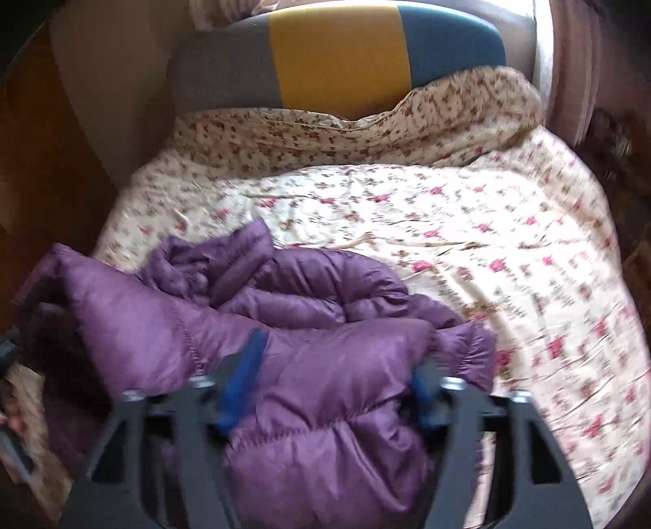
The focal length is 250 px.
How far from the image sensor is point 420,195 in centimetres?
37.5

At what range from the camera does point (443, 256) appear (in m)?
0.241

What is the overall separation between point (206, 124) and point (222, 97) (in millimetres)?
98

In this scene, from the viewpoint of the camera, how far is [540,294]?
187mm

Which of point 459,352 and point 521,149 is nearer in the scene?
point 459,352

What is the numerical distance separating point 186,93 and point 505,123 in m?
0.983

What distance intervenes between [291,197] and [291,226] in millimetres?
75

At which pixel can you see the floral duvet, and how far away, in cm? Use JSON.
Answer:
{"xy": [468, 244], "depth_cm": 26.4}

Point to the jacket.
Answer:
[285,326]

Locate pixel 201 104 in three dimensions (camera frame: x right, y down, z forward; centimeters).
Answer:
(-38.8, -52.5, 57.7)

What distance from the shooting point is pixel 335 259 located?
0.208m

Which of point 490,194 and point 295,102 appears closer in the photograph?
point 490,194

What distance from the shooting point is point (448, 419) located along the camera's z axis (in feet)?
0.198

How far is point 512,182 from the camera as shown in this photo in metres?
0.382

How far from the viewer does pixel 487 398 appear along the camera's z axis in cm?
6.6

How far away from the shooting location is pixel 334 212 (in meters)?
0.362

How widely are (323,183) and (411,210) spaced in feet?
0.538

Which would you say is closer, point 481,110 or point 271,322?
point 271,322

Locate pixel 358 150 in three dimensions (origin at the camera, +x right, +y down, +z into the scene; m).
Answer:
(0.089, -0.331, 0.615)
